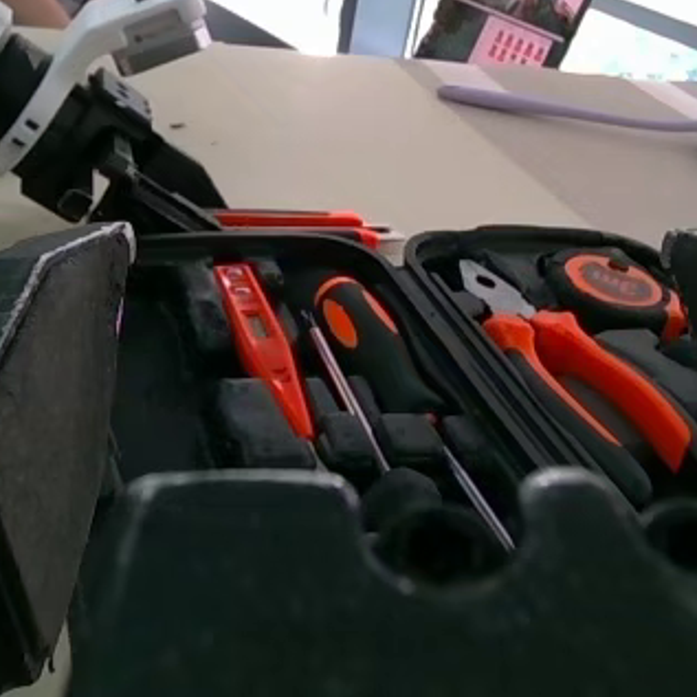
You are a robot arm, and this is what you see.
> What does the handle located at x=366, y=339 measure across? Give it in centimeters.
It's about 2.3 centimeters across.
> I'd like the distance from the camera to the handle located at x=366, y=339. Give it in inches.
Looks like 12.7 inches.
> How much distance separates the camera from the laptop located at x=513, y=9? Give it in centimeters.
Somewhere near 117.8 centimeters.
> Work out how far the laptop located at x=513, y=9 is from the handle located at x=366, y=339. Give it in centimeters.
They're about 94.3 centimeters apart.
